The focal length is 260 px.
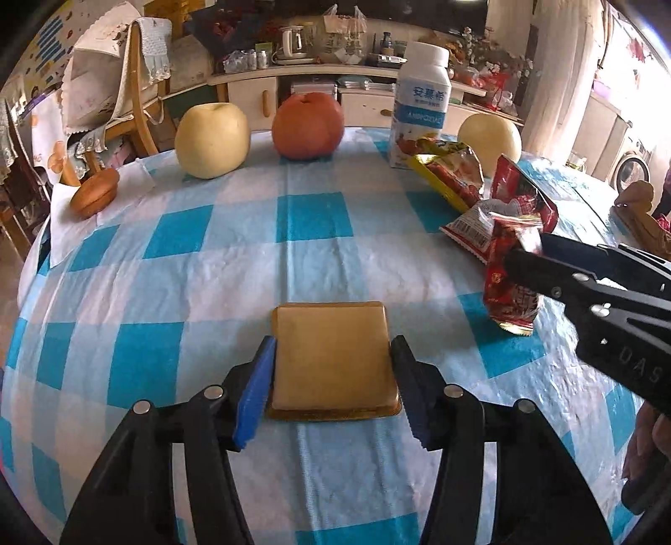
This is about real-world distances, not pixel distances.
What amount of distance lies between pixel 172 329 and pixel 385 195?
0.192 meters

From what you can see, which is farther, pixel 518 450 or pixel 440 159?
pixel 440 159

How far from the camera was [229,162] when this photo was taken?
21.3cm

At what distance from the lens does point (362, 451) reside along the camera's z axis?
0.097m

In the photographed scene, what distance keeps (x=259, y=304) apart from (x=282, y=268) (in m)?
0.029

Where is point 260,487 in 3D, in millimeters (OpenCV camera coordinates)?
(-34, 94, 83)

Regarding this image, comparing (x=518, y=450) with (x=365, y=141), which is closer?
(x=518, y=450)

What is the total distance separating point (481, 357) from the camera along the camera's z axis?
12.5cm

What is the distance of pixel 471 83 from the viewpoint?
95.4cm

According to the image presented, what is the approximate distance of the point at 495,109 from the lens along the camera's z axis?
3.437ft

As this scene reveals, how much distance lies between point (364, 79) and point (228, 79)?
66.4cm

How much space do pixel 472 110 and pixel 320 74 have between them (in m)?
0.852

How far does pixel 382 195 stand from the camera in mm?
213

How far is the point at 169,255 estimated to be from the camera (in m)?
0.163

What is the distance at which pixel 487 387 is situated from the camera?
4.49 inches

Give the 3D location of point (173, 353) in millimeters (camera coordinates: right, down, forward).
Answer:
(-92, 43, 119)

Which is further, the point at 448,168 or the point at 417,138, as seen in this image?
the point at 417,138

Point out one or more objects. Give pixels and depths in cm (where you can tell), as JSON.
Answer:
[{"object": "small brown cake", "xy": [94, 193]}, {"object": "red wrapper", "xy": [510, 289], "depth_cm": 11.9}, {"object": "flat tan square packet", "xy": [334, 356], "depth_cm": 11.3}, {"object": "yellow pear", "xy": [212, 141], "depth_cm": 18.7}, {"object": "white yogurt bottle", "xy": [420, 109], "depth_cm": 19.2}, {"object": "red apple", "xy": [307, 126], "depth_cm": 21.0}]
